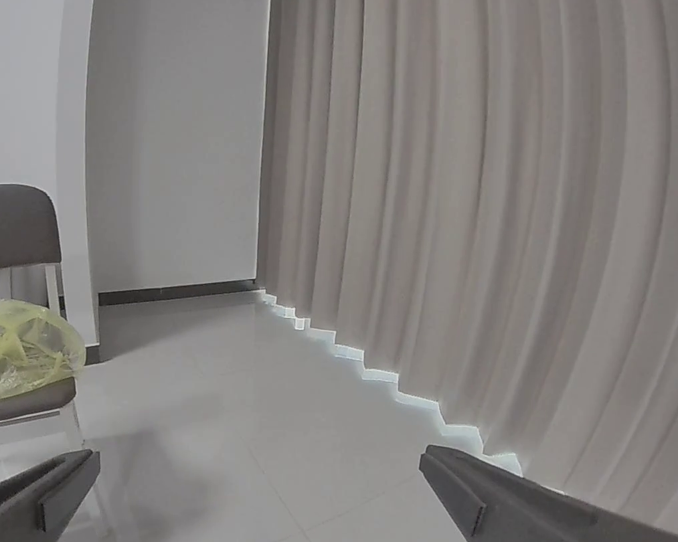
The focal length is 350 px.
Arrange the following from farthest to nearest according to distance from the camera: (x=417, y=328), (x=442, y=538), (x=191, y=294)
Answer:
1. (x=191, y=294)
2. (x=417, y=328)
3. (x=442, y=538)

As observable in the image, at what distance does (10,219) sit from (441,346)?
1.42 m

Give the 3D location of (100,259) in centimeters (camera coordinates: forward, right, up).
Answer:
(174.7, -140.6, 7.7)

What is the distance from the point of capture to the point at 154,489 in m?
0.75

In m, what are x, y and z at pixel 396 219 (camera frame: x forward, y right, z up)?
(1.404, 0.232, 0.203)

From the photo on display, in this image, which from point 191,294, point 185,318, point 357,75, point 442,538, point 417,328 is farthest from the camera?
point 191,294

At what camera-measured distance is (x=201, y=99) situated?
75.50 inches

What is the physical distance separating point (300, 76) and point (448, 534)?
6.964ft

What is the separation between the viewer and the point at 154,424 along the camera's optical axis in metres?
0.99

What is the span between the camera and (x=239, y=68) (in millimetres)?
2014

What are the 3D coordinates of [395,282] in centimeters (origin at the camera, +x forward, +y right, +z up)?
(145.0, 23.2, -4.4)

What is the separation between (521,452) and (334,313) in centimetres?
107.4

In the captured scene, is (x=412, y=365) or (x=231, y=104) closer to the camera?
(x=412, y=365)

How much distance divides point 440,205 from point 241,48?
1.73 metres

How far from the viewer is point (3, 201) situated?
1.834 feet

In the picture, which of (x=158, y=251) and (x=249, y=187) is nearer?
(x=158, y=251)

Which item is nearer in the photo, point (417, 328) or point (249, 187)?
point (417, 328)

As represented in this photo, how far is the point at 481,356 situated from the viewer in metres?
1.16

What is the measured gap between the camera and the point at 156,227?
1924 mm

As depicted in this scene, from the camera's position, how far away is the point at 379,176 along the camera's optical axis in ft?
4.98

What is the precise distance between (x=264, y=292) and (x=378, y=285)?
46.62 inches

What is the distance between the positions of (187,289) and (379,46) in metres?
1.80

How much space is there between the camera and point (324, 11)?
1610 millimetres
